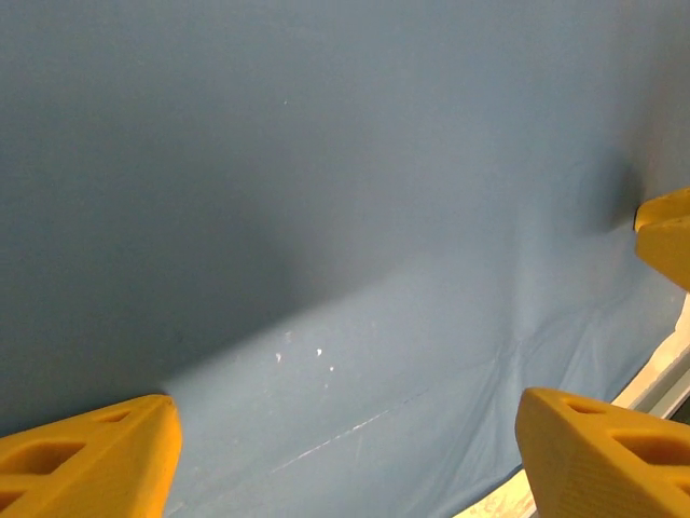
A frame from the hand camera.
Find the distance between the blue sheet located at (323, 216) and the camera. 106 millimeters
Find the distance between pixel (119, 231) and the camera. 79 millimeters
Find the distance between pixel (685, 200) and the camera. 206 millimeters
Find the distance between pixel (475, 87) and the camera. 128 millimeters
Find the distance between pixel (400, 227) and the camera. 123 millimeters
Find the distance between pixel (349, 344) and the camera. 122 millimeters
